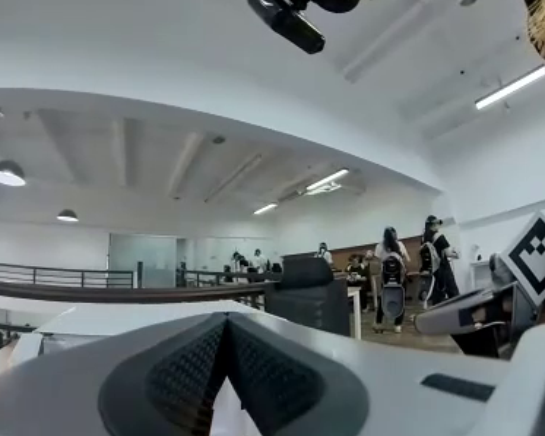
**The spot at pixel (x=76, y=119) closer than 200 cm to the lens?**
no

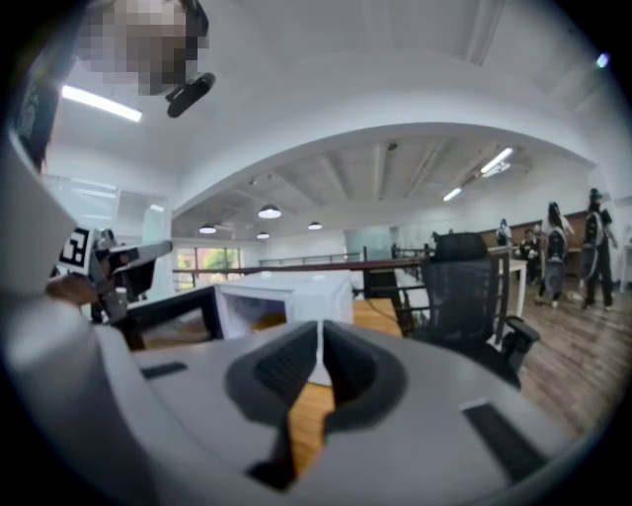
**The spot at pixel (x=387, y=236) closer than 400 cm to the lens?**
no

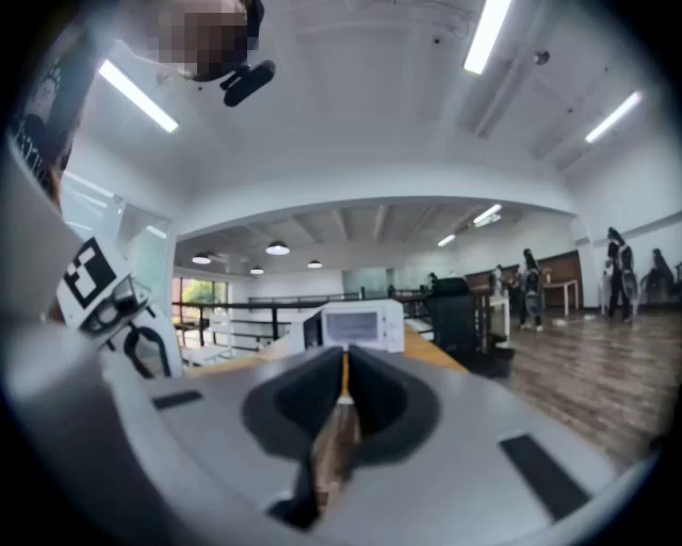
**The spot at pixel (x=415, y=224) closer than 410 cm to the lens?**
no

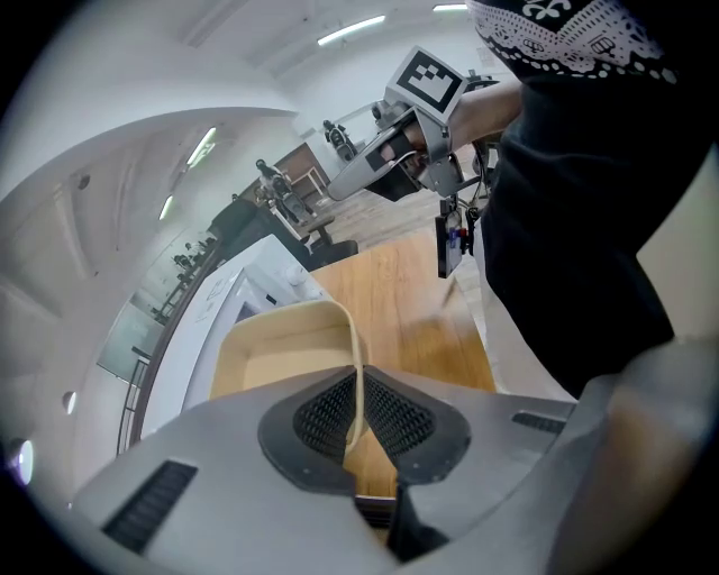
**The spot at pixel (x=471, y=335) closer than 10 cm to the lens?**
no

